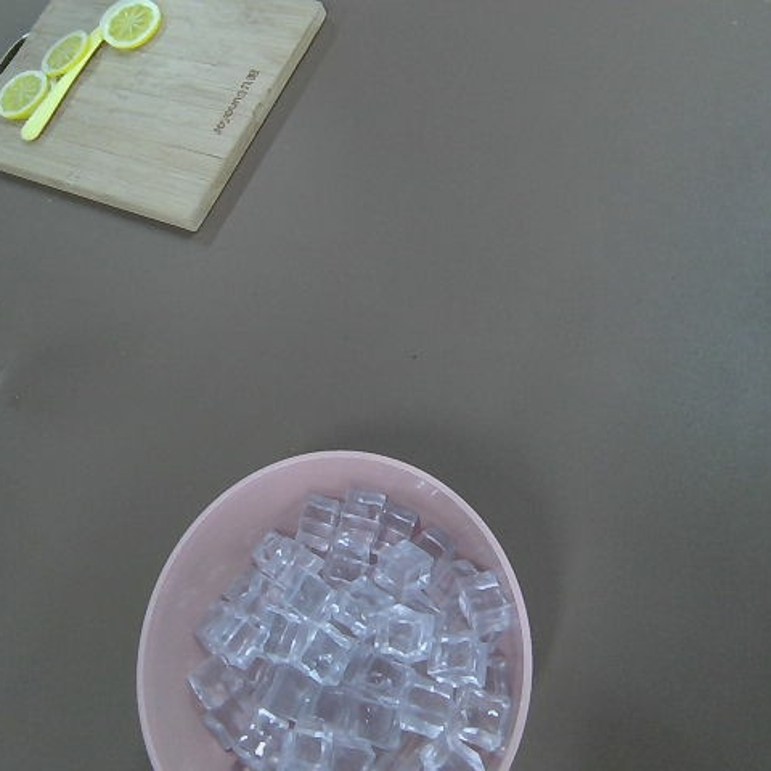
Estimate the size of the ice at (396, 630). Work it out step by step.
Physical size ≈ 2.9 cm
Endpoints: (377, 624), (431, 643)
Size in pixels = √((431 − 377)² + (643 − 624)²) = 57 px
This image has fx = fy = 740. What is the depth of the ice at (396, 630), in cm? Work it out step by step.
Distance from the camera = focal length × physical size / size in pixels = 740 × 2.9 / 57 = 37.6 cm
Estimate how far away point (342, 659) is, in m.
0.383
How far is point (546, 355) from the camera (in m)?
0.483
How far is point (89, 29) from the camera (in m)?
0.745
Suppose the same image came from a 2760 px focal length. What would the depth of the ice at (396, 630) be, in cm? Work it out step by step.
Distance from the camera = focal length × physical size / size in pixels = 2760 × 2.9 / 57 = 140.4 cm
